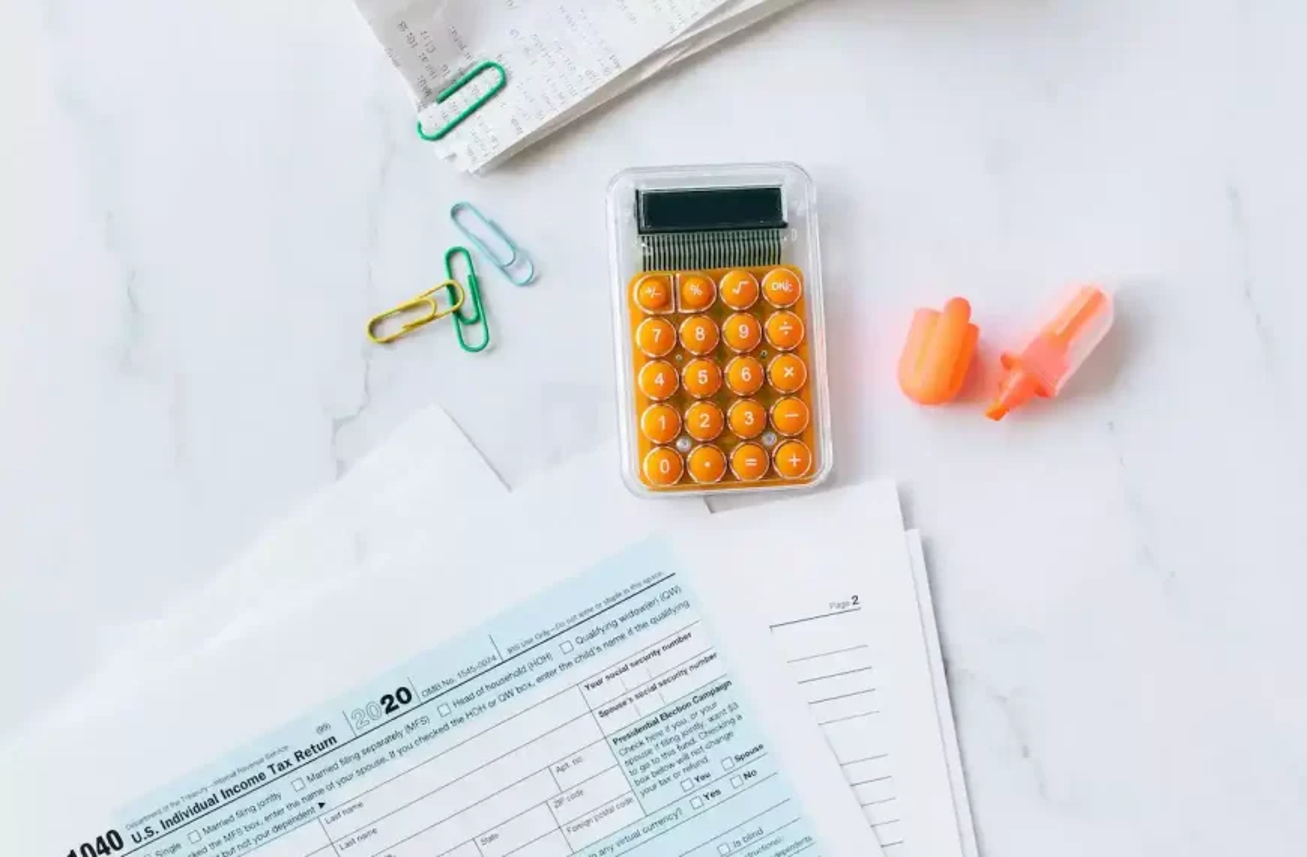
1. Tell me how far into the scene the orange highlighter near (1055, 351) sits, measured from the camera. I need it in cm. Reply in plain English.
The camera is separated from the orange highlighter near (1055, 351) by 48.3 centimeters.
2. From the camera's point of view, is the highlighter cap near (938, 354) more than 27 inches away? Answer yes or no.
No
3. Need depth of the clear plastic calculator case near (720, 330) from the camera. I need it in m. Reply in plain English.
The camera sees the clear plastic calculator case near (720, 330) at a depth of 0.489 meters.
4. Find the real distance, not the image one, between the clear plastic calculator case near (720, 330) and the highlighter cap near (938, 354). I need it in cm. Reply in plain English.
The direct distance between the clear plastic calculator case near (720, 330) and the highlighter cap near (938, 354) works out to 5.8 centimeters.
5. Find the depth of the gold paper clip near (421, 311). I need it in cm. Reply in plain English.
The gold paper clip near (421, 311) sits 49.1 centimeters from the camera.
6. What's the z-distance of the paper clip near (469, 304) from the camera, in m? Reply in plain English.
Seen from the camera, the paper clip near (469, 304) lies at a depth of 0.492 meters.
